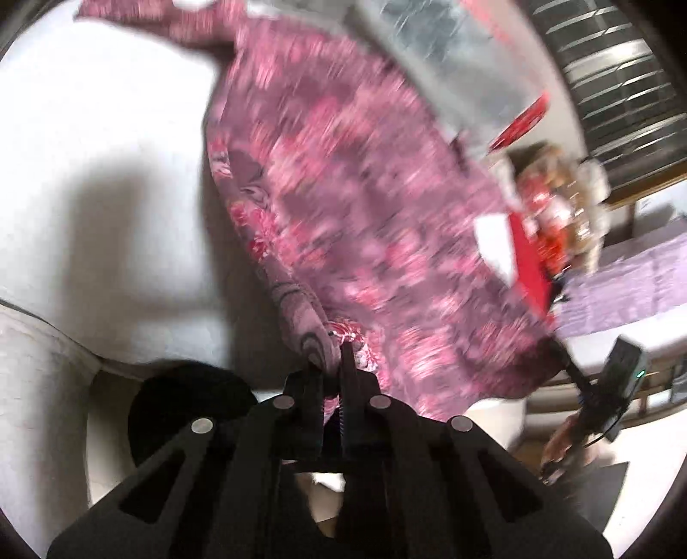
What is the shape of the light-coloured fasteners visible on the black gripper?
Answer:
The fasteners are round.
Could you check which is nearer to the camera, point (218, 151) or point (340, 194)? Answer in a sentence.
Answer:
The nearer one is point (218, 151).
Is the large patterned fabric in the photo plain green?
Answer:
No, the fabric is not plain green.
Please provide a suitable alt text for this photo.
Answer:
A gripper's black jaws hold a pink and mauve floral cloth beside a white padded surface.
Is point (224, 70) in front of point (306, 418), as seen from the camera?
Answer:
No.
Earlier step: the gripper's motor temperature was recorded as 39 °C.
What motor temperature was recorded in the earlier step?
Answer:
39 °C
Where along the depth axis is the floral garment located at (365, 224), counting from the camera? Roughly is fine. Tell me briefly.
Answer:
22 centimeters, roughly.
